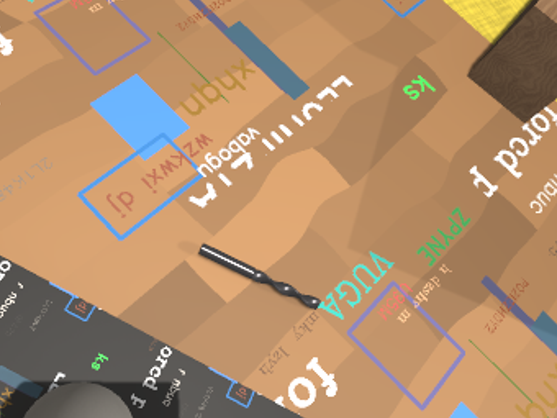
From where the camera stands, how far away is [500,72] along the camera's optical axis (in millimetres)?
352

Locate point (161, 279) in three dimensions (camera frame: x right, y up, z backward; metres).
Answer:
(-0.057, -0.034, -0.255)

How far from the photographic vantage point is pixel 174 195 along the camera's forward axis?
27.4 centimetres

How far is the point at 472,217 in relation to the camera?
323mm

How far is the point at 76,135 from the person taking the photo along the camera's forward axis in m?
0.272

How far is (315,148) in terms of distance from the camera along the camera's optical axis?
311 millimetres

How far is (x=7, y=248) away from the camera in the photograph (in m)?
0.240

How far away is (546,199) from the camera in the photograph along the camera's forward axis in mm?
344

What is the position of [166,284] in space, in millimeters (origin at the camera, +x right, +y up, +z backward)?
(-54, -36, -255)

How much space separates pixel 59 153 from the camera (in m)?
0.266

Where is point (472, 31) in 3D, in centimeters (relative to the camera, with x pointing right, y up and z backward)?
(13.2, 12.1, -38.6)

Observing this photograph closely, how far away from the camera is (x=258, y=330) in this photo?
25.9 cm
